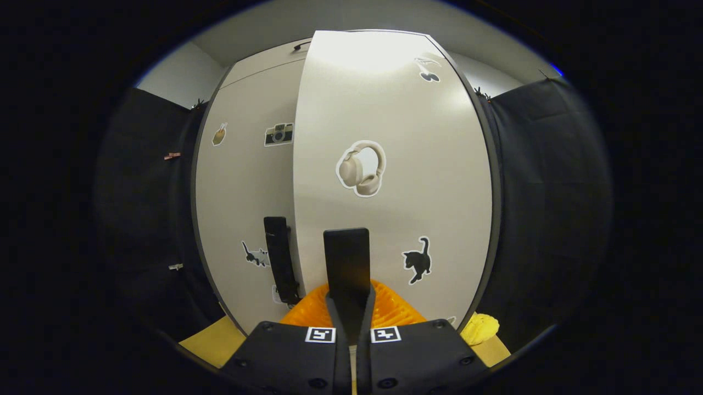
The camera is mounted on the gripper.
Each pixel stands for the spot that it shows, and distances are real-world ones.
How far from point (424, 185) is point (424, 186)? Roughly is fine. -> About 2 mm
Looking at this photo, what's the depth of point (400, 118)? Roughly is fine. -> About 137 mm
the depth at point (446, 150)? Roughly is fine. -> About 148 mm
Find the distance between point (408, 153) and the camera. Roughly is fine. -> About 143 mm
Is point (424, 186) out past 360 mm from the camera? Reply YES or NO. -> NO
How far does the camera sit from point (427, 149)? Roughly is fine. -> About 145 mm
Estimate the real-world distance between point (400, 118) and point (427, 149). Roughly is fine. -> About 46 mm
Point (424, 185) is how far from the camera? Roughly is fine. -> About 149 mm
